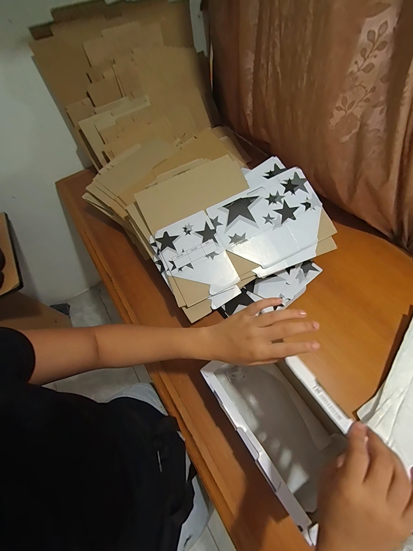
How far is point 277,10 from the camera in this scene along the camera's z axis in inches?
18.95

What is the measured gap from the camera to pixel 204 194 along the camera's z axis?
0.654 m

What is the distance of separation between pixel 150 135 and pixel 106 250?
1.519ft

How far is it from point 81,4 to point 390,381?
3.769 feet

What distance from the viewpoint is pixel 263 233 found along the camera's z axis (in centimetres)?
53.8

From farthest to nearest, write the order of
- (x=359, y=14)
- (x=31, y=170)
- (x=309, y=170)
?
(x=31, y=170), (x=309, y=170), (x=359, y=14)

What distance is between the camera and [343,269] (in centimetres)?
61.8

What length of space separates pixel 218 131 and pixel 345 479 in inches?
39.61

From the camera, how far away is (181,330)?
336mm

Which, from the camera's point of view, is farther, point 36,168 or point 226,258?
point 36,168

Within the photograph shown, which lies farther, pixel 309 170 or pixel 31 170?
pixel 31 170

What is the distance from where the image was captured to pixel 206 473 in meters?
0.425

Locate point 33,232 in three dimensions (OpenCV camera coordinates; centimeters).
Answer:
(-77.8, -19.3, 98.3)

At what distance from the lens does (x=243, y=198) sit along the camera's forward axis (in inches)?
21.83

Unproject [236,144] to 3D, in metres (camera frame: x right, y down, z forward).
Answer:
(0.119, -0.530, 0.885)

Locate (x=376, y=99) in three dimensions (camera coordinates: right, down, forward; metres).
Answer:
(0.359, -0.373, 0.463)

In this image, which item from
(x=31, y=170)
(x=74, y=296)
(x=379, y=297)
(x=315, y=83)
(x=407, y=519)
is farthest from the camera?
(x=74, y=296)

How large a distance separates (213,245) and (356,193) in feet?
1.348

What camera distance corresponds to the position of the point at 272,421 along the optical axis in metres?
0.445

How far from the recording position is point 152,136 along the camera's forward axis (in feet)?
2.659

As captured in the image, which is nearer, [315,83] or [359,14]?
[359,14]

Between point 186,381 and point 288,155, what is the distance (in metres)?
0.755

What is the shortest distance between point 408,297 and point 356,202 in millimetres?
279
